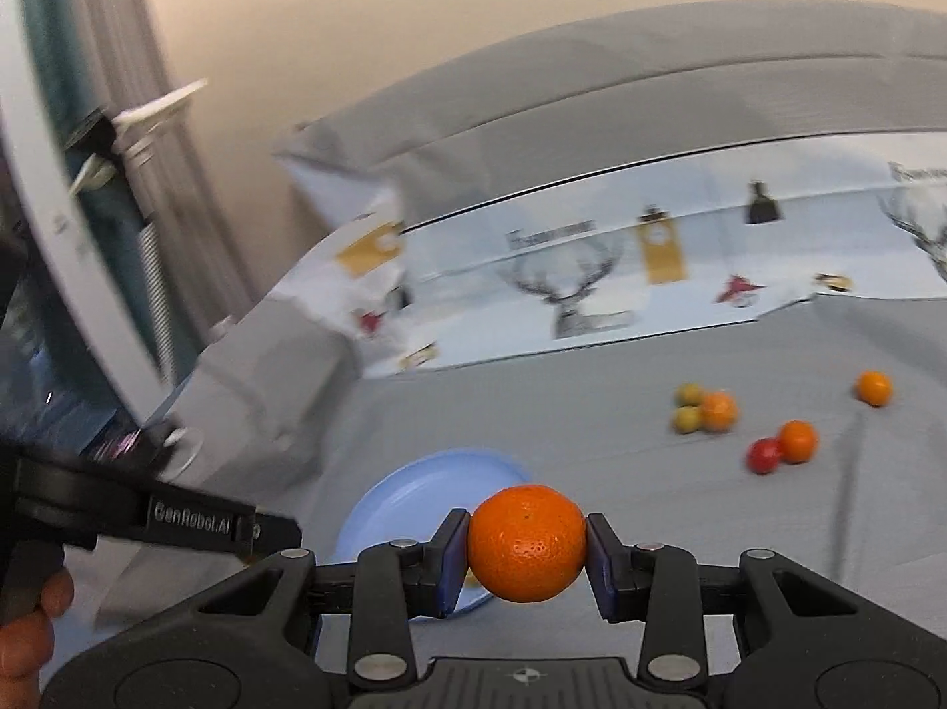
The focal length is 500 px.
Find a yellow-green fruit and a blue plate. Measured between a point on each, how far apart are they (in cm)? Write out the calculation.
Yellow-green fruit: pixel (686, 417), depth ≈ 47.2 cm
Blue plate: pixel (416, 495), depth ≈ 49.2 cm
Offset across the image ≈ 28.0 cm
Depth offset = 49.2 − 47.2 = 2.0 cm
Distance = √(offset across the image² + depth offset²) = √(28.0² + 2.0²) = 28.1 cm
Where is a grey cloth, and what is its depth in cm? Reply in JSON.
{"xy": [579, 98], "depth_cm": 62.0}
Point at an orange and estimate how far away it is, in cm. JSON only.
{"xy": [527, 534], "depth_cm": 11.8}
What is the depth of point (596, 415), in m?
0.537
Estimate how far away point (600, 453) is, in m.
0.489
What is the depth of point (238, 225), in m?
1.004
